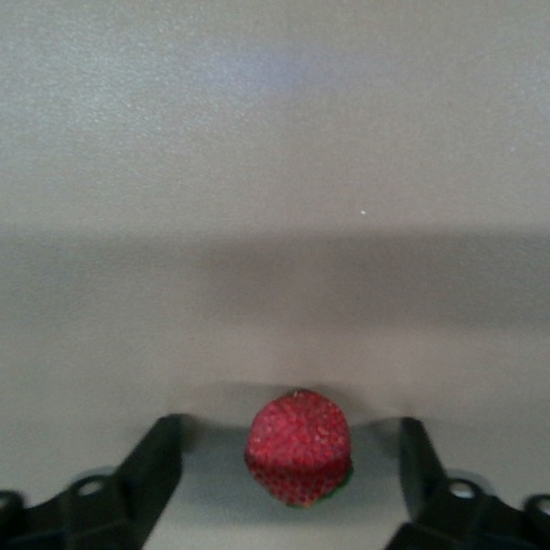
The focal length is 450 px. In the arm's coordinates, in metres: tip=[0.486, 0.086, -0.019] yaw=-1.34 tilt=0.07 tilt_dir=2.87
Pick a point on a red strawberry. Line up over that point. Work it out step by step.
Red strawberry: at (299, 436)
Spot straight below the gripper: (294, 436)
Gap right in the picture ≈ 0.005 m
Gap up in the picture ≈ 0.015 m
Picture right, in the arm's axes = (cos(yaw), sin(yaw)) = (cos(-1.34), sin(-1.34)) = (0.229, -0.973)
Picture up, in the arm's axes = (-sin(yaw), cos(yaw)) = (0.973, 0.229)
Move = gap right × picture right + gap up × picture up = 0.005 × (0.229, -0.973) + 0.015 × (0.973, 0.229) = (0.016, -0.001) m
Target = tip + move = (0.486, 0.086) + (0.016, -0.001) = (0.502, 0.085) m
Length of the move = √(0.016² + (-0.001)²) = 0.016 m
Lined up to begin with (within 0.02 m)? 0.016 < 0.02, so yes
